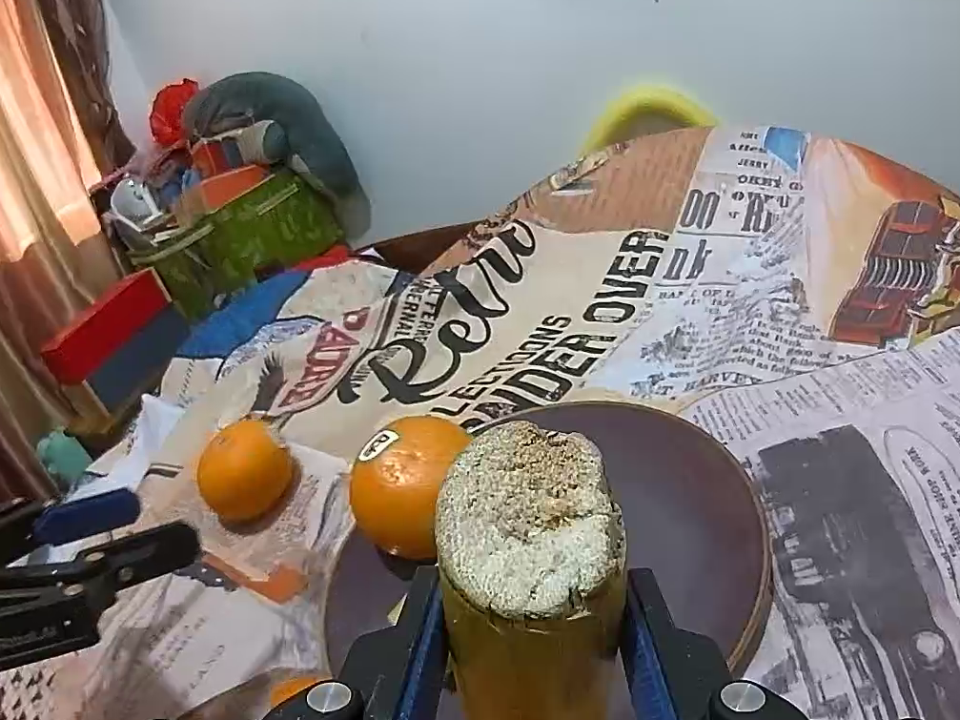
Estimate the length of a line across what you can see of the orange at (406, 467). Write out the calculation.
Physical size ≈ 6.2 cm
Edges: (382, 548), (422, 416)
Size in the image = √((422 − 382)² + (548 − 416)²) = 138 px
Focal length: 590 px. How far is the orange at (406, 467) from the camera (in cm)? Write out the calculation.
Distance = focal length × physical size / size in the image = 590 × 6.2 / 138 = 26.5 cm
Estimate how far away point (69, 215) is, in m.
1.322
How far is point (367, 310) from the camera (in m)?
0.492
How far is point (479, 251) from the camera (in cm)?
52.4
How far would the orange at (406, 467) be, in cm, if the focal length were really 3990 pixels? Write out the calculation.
Distance = focal length × physical size / size in the image = 3990 × 6.2 / 138 = 179.3 cm
